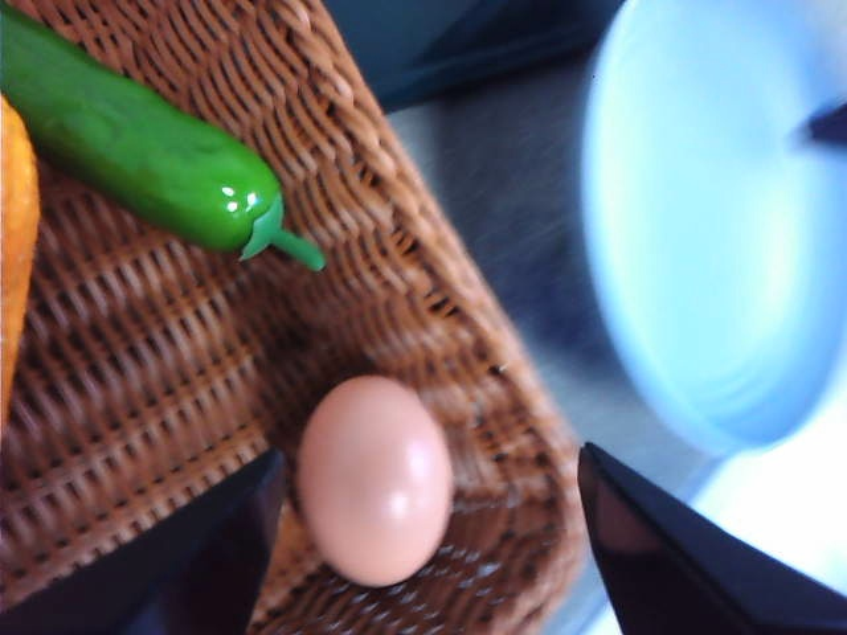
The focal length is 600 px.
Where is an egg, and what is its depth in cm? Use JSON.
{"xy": [373, 479], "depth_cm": 16.1}
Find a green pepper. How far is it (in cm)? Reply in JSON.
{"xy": [134, 140], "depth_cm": 15.6}
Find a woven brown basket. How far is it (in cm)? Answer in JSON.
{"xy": [399, 252], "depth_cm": 17.6}
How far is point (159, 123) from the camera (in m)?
0.159
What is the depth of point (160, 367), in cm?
17.8
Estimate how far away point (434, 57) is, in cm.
25.9
